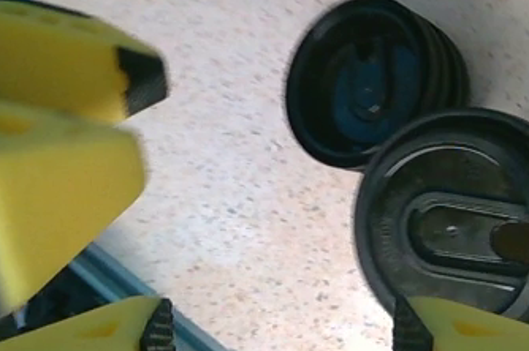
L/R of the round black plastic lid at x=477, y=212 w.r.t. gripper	Right
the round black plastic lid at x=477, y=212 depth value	0.210 meters
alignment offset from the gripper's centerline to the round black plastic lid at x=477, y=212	0.067 meters to the right; 0.056 meters down
